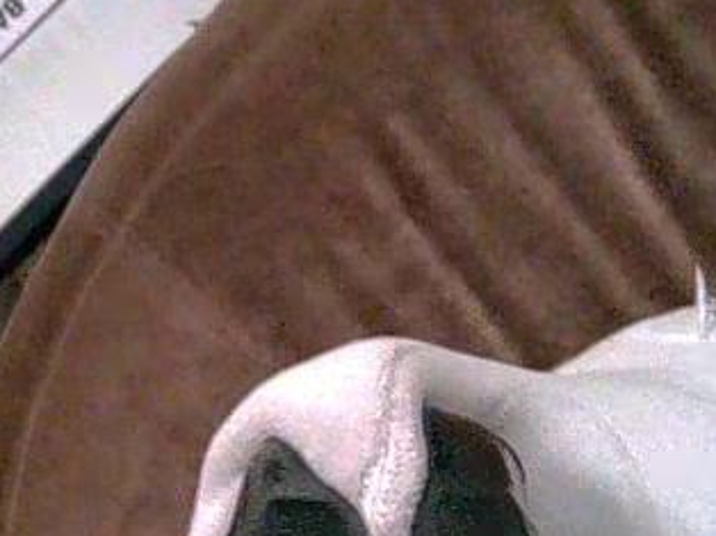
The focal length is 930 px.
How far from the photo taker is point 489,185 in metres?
0.462

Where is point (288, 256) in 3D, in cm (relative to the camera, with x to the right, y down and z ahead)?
(-3.6, -0.5, 47.2)

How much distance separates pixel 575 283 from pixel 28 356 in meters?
0.285

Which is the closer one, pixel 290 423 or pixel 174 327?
pixel 290 423

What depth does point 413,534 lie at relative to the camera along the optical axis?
0.241 ft

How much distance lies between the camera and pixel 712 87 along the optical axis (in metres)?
0.440

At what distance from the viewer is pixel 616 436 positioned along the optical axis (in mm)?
125

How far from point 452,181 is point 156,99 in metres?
0.174

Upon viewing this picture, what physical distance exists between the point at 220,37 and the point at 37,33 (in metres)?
0.406

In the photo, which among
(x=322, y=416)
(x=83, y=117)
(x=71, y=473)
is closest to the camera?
(x=322, y=416)

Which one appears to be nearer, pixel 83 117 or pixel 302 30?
pixel 302 30

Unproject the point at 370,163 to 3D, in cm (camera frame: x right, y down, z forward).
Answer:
(0.5, -5.0, 46.8)

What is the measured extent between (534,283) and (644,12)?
130 millimetres

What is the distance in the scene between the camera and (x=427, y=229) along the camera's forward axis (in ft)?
1.530

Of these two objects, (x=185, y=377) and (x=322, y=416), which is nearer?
(x=322, y=416)

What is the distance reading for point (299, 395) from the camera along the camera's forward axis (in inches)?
3.60

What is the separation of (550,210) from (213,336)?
176 mm

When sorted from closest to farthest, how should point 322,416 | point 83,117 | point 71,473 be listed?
point 322,416 < point 71,473 < point 83,117

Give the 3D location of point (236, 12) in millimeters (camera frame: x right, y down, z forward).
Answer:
(-67, -136, 514)

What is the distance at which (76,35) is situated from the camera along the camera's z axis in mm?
744

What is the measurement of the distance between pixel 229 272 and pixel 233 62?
0.363 feet

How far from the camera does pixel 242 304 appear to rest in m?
0.471

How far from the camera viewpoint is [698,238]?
0.456 metres
